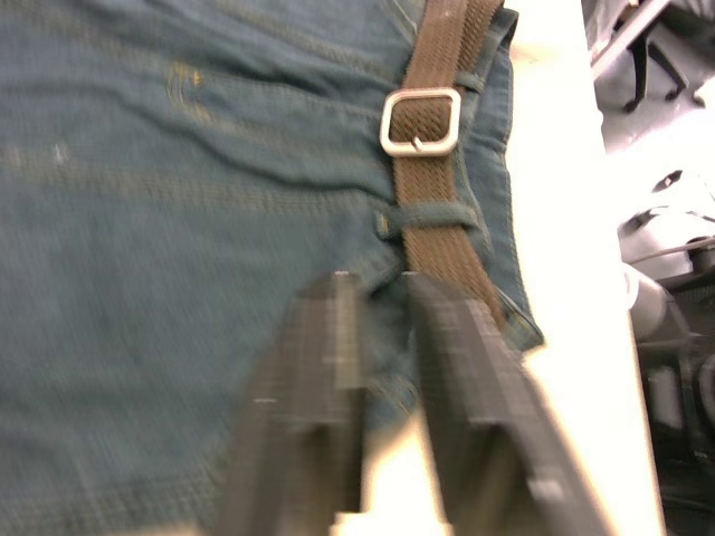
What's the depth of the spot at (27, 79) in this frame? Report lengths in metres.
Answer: Estimated at 0.205 metres.
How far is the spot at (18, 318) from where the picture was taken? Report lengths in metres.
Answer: 0.155 metres from the camera.
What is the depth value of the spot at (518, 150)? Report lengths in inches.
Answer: About 10.9 inches.
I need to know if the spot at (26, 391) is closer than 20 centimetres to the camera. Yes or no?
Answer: Yes.
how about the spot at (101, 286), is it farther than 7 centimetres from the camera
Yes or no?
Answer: Yes.
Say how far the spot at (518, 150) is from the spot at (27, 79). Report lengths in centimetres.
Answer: Just about 26.8 centimetres.
